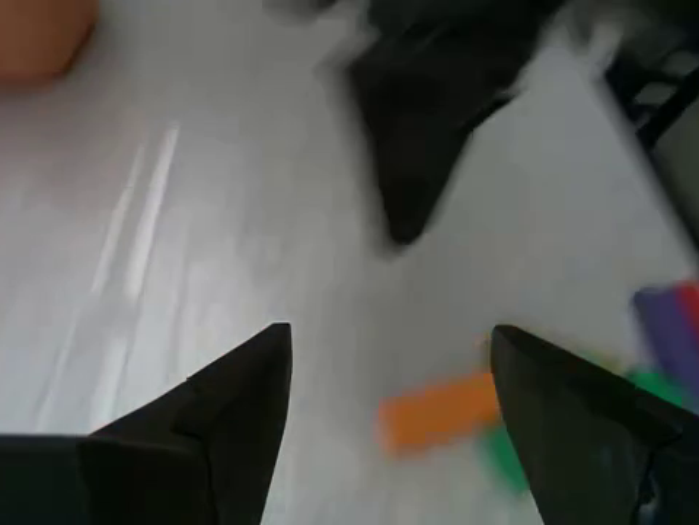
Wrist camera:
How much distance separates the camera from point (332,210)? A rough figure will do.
approximately 31 cm

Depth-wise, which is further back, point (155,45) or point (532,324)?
point (155,45)

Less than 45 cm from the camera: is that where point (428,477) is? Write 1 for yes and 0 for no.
1

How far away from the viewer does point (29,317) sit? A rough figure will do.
approximately 23 cm

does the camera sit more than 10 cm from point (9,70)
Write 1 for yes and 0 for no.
1

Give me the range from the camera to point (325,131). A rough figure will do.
approximately 35 cm

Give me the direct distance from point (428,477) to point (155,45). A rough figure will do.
approximately 37 cm

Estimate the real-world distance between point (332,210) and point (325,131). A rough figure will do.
approximately 8 cm

